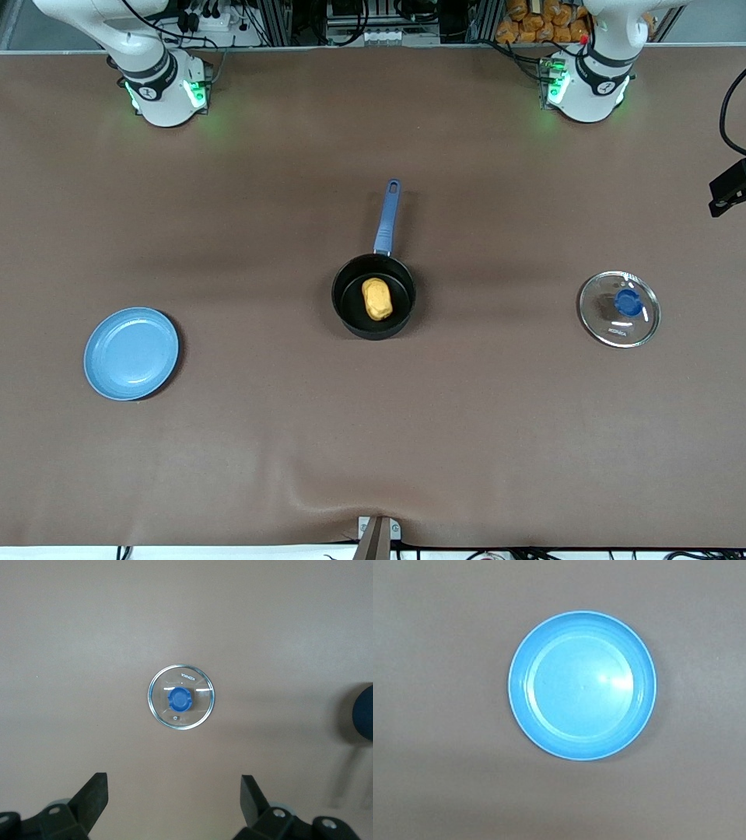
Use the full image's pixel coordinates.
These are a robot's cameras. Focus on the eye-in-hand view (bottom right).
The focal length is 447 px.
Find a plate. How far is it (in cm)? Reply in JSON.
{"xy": [583, 686], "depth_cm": 60.8}
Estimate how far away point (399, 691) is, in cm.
62.3
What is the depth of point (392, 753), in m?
0.630
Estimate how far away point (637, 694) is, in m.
0.603
